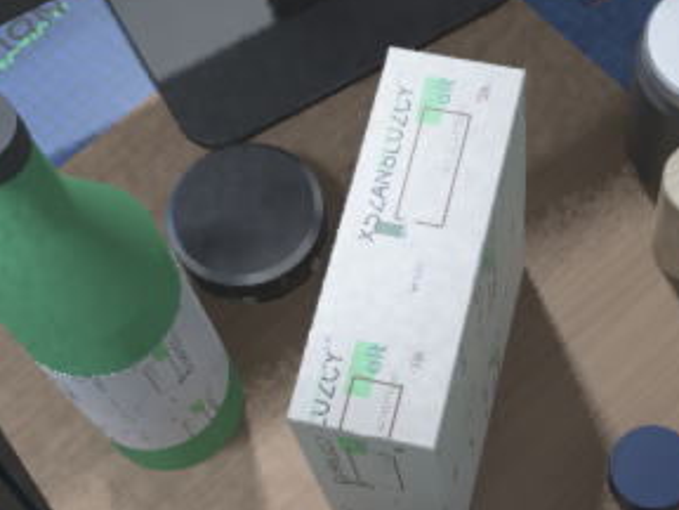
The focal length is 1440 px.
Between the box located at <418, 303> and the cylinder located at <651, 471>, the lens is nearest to the box.
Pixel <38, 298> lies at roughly 23 in from the camera.
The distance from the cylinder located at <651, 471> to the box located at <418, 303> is 8 in.
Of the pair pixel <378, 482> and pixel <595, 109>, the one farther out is pixel <595, 109>.
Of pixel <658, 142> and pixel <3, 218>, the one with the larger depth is pixel <658, 142>.
